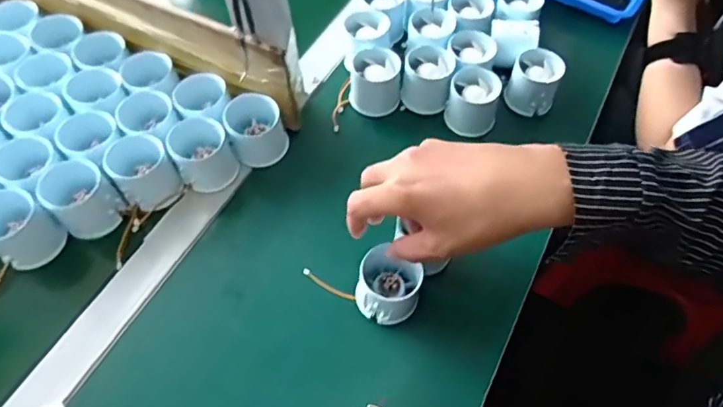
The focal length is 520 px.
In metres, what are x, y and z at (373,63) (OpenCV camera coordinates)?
(0.014, -0.151, 0.568)

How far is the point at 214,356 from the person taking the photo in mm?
446

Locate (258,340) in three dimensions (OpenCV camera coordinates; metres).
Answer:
(-0.089, 0.120, 0.461)

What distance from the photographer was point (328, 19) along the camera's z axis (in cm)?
127.6

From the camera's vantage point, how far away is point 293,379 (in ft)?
1.483

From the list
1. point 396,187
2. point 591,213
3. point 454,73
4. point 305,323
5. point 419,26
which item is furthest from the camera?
point 419,26

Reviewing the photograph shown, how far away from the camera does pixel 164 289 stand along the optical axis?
456 mm

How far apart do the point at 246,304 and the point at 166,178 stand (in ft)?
0.489

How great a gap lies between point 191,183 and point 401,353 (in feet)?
0.855

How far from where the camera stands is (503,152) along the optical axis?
351 mm

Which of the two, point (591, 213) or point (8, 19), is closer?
point (591, 213)

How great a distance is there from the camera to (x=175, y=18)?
20.63 inches

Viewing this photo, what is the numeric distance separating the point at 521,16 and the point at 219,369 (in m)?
0.494

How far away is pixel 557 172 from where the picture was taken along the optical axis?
32.4 cm

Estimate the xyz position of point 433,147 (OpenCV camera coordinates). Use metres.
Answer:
(0.051, -0.040, 0.361)

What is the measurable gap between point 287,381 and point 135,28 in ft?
1.279

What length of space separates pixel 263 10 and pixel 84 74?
0.210 meters

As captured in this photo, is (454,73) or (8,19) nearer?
(454,73)

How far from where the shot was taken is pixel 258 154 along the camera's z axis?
0.550 metres

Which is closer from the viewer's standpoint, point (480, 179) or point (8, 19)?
point (480, 179)

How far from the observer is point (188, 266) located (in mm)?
470

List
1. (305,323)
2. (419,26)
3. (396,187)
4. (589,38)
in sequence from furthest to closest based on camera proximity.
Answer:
(589,38), (419,26), (305,323), (396,187)

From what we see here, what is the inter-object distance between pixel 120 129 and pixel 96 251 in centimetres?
13.2
